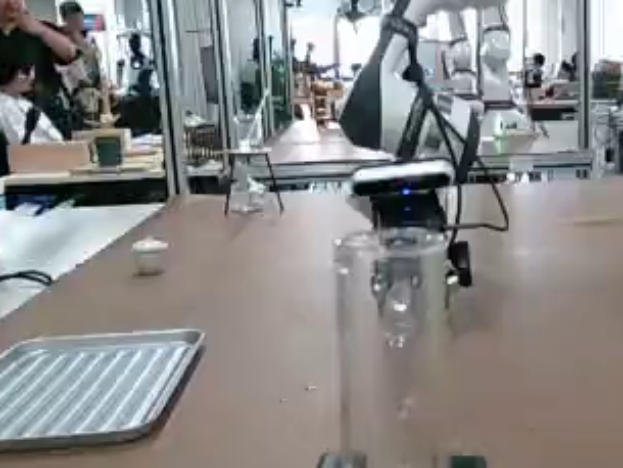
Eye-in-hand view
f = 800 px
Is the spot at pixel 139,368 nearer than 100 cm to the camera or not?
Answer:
Yes
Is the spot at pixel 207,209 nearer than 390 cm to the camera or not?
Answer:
Yes
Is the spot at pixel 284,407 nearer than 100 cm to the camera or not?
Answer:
Yes
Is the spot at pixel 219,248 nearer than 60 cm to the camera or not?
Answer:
No
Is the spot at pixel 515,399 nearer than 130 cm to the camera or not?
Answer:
Yes
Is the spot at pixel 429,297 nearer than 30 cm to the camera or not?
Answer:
Yes
